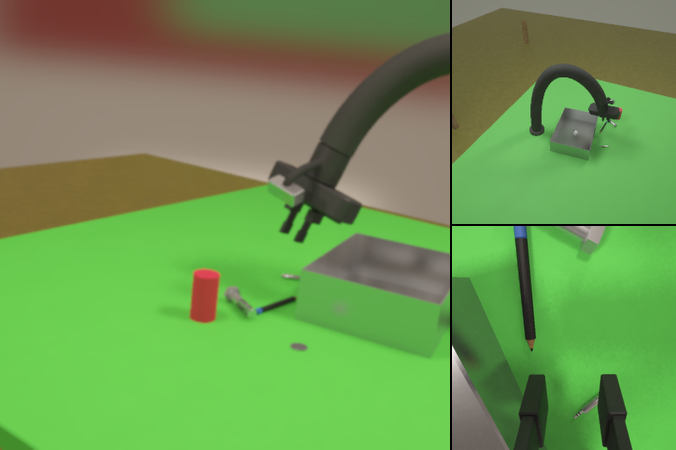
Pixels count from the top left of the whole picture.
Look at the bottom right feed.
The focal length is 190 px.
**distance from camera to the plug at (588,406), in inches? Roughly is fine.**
It's roughly 9in from the lens.

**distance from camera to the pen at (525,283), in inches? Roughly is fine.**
It's roughly 6in from the lens.

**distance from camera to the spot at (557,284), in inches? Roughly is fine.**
It's roughly 7in from the lens.

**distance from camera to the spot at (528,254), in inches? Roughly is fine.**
It's roughly 6in from the lens.

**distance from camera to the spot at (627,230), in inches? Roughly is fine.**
It's roughly 7in from the lens.

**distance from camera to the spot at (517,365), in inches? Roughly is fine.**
It's roughly 8in from the lens.

